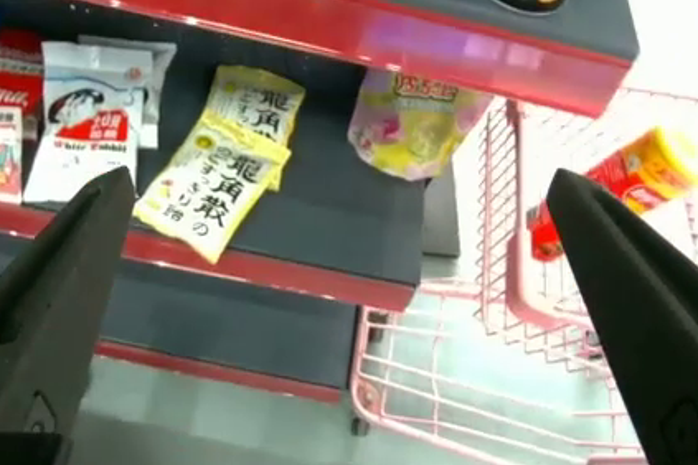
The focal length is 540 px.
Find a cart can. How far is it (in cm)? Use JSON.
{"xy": [629, 170], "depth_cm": 49.6}
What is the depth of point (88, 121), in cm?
68.3
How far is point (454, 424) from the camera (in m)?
1.11
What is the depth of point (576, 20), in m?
0.33
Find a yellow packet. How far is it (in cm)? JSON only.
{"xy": [225, 164], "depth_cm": 70.3}
